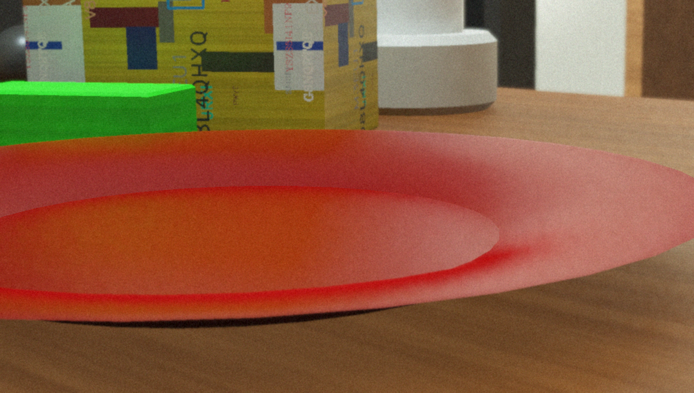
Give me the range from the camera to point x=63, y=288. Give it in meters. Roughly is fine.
0.24 m
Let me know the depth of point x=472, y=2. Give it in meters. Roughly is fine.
1.58 m
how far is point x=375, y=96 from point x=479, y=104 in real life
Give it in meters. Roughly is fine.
0.07 m
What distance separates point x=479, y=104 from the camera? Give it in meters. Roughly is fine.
0.56 m
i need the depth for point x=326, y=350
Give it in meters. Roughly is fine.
0.22 m
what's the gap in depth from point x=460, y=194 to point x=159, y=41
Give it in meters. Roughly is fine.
0.13 m
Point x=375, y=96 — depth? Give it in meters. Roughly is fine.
0.51 m
